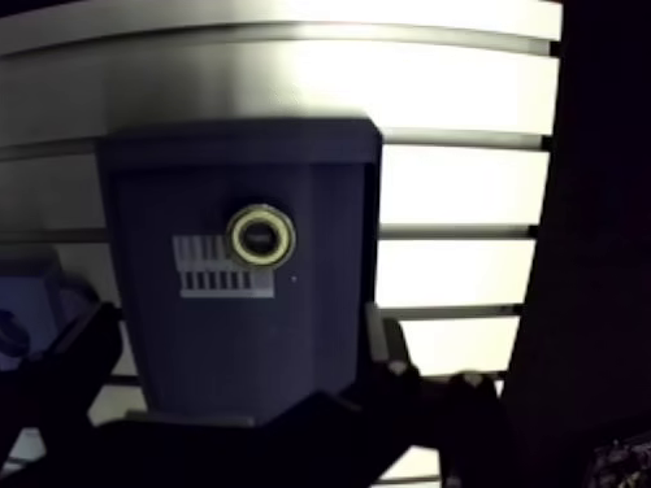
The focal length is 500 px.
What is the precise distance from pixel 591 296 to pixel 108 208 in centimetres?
154.0

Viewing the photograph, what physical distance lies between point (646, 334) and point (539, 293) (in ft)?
1.772

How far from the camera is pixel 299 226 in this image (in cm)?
24.4

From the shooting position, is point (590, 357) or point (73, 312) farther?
point (590, 357)

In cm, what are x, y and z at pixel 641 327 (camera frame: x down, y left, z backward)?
(28.8, -111.3, -148.2)

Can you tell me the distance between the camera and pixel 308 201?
239 mm

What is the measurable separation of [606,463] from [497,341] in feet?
6.124

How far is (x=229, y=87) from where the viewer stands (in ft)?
0.726

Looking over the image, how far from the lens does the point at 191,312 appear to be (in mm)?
263

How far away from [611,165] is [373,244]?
131.0 centimetres

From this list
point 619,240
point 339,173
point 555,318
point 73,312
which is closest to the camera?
point 339,173

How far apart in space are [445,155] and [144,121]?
0.148 m

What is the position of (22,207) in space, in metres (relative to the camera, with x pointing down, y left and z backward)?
(-0.022, 0.168, -0.240)

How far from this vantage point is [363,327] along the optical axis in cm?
15.4

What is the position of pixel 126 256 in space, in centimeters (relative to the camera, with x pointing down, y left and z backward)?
(0.6, 10.1, -23.9)

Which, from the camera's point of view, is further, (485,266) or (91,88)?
(485,266)

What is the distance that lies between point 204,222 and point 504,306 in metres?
0.179

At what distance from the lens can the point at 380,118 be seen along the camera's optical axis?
0.230 meters

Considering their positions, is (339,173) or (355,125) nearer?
(355,125)

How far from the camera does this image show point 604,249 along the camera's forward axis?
4.425 ft

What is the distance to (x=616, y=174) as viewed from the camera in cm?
125.1

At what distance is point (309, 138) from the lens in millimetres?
203

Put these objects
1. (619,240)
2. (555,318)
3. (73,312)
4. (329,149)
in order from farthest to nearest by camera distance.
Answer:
1. (555,318)
2. (619,240)
3. (73,312)
4. (329,149)
